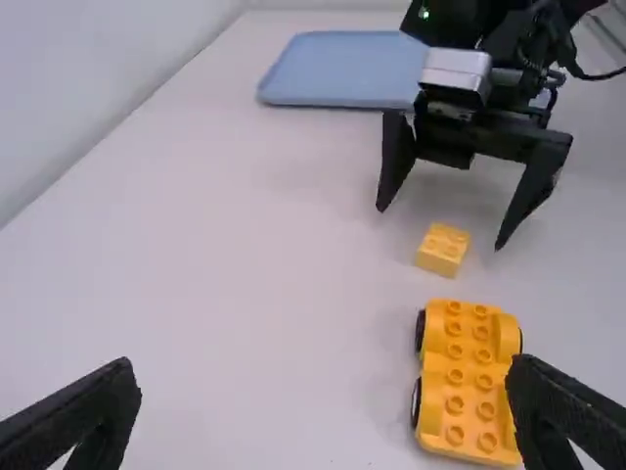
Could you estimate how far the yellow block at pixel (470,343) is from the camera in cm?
23.2 centimeters
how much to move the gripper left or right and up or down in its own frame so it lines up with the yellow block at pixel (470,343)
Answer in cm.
9.1 centimeters right, 8.7 centimeters down
